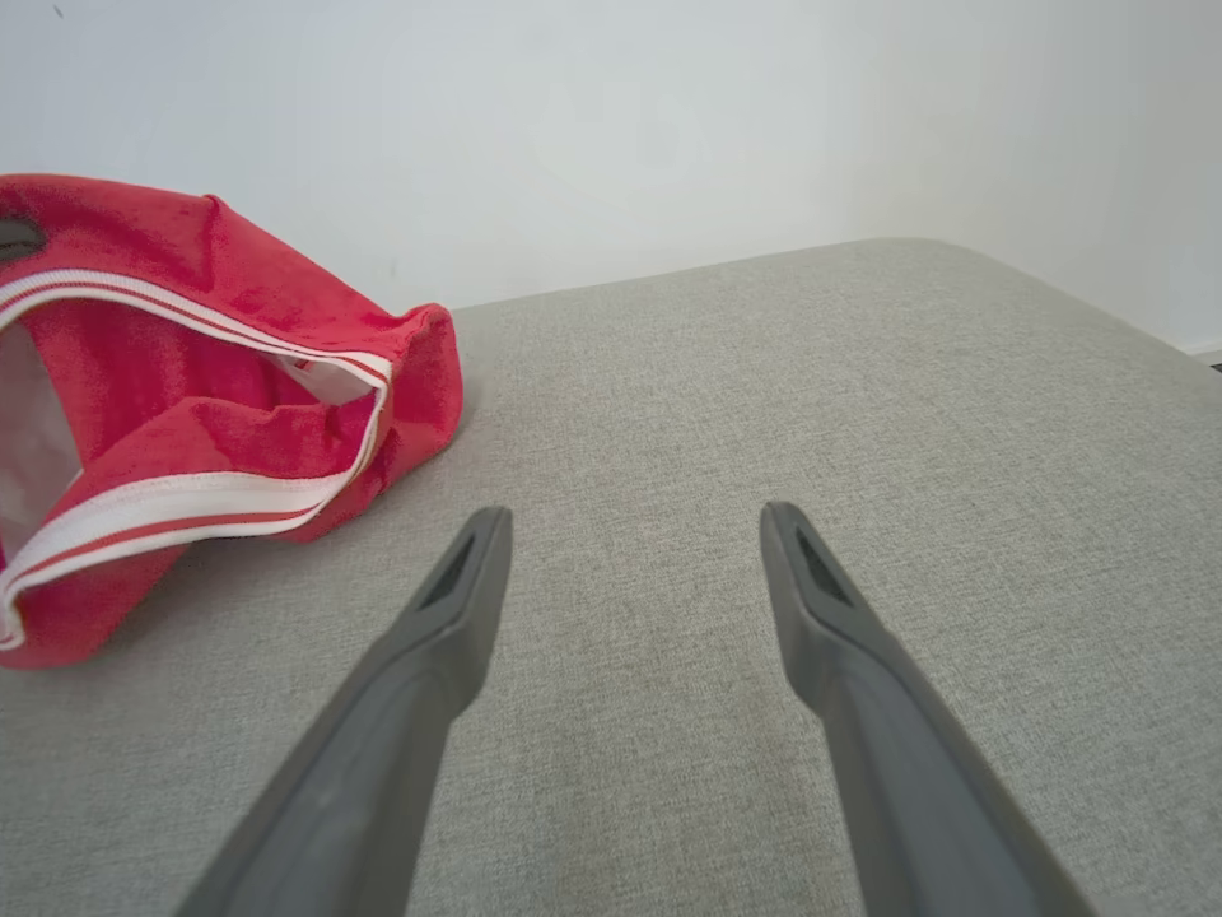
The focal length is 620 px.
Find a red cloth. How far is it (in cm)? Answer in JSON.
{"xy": [162, 294], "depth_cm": 20.0}
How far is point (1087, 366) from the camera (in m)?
0.300
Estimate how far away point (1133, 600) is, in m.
0.197
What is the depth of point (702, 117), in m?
0.564
